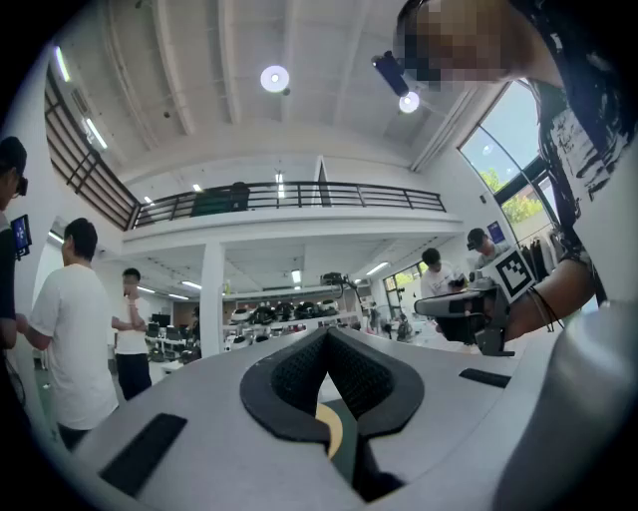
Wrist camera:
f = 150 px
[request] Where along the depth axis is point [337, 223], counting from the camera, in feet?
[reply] 10.6 feet
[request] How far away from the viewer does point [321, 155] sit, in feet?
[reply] 16.0 feet
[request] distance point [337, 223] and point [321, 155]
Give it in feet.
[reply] 11.0 feet
